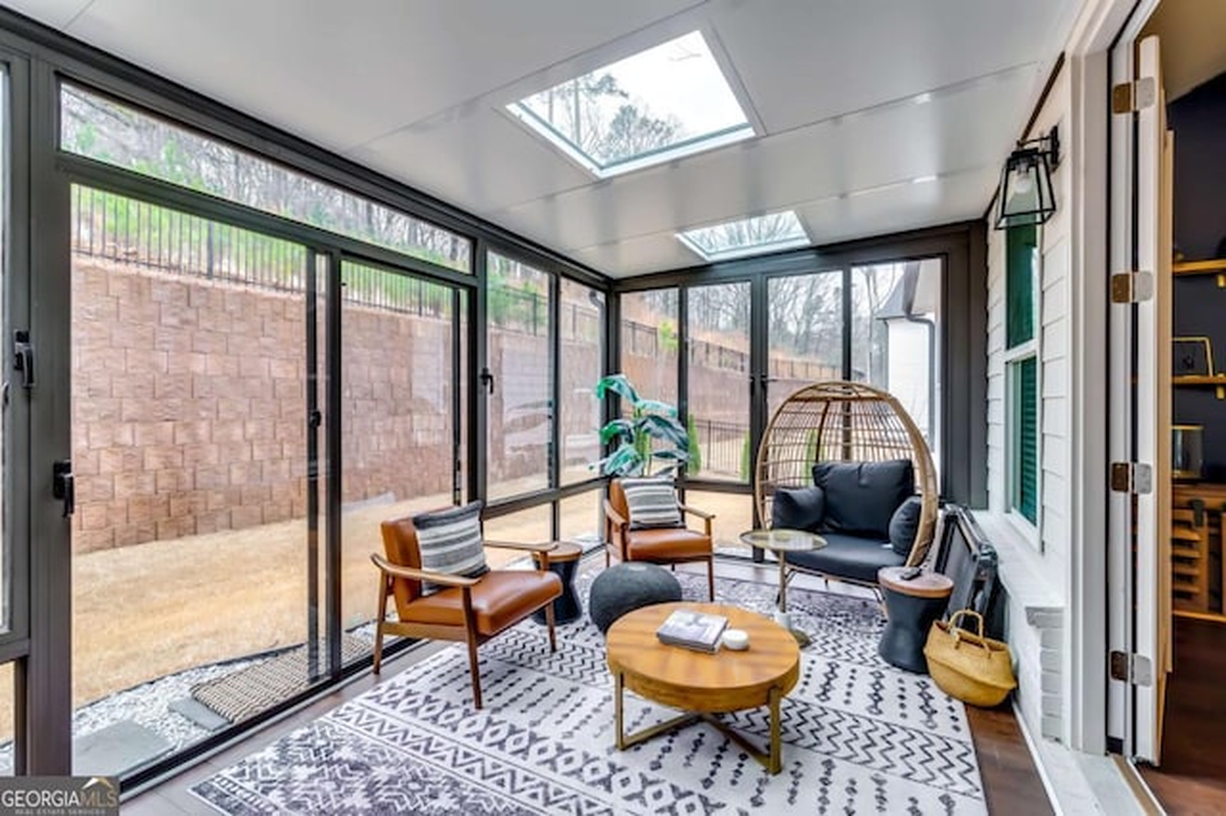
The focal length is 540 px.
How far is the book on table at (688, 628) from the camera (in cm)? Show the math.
Edge pixels: (658, 628), (721, 640)
Real size ≈ 27.2 cm
Size in the image = sqrt((721 - 658)^2 + (640 - 628)^2) = 64 px
Distance = focal length * real size / size in the image = 540 * 27.2 / 64 = 229.5 cm
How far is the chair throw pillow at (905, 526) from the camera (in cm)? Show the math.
Edge pixels: (914, 495), (897, 554)
Real size ≈ 38.2 cm
Size in the image = sqrt((914 - 897)^2 + (554 - 495)^2) = 61 px
Distance = focal length * real size / size in the image = 540 * 38.2 / 61 = 338.2 cm
